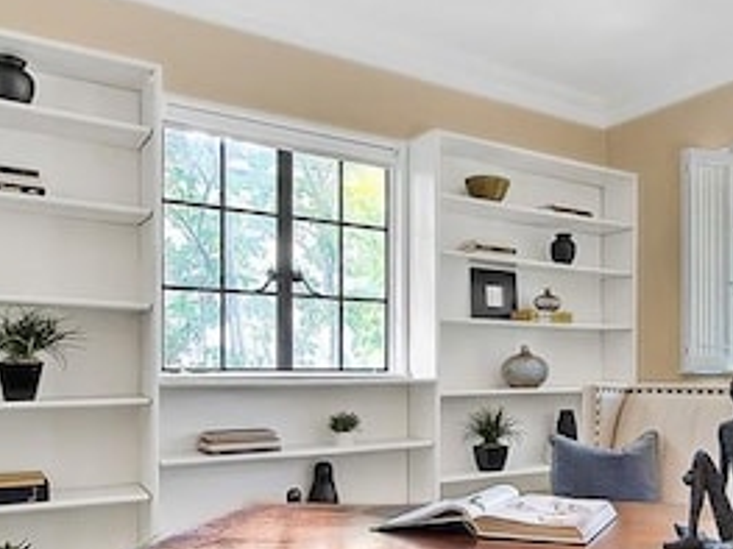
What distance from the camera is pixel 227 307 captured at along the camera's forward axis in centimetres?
353

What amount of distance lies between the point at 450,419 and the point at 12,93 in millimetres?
2204

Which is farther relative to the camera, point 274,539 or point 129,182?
point 129,182

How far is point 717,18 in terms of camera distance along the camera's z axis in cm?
329

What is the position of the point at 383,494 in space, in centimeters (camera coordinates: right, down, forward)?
(9, 105, 366)

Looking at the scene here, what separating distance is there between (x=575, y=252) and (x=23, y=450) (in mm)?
2713

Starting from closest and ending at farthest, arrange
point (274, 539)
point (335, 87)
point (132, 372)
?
1. point (274, 539)
2. point (132, 372)
3. point (335, 87)

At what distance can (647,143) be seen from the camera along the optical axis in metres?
4.14

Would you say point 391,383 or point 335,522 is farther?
point 391,383

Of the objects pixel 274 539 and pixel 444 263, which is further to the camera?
pixel 444 263

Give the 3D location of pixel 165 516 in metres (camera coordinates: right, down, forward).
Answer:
(-0.77, 0.98, 3.27)

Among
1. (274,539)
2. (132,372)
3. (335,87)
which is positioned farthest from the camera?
(335,87)

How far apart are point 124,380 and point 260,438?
21.9 inches

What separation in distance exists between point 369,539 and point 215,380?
172cm

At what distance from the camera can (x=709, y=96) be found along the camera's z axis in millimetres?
3748

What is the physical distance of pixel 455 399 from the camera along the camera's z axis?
12.8 feet

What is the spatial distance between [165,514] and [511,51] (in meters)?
2.61

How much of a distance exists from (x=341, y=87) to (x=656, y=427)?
2105mm

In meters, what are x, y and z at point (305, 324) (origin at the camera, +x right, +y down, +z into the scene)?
(-0.25, 0.24, 3.67)

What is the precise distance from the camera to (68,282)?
3.16 meters

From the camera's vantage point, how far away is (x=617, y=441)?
10.9 feet

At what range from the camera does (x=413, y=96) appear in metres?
3.92

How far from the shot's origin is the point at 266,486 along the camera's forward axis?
3449mm
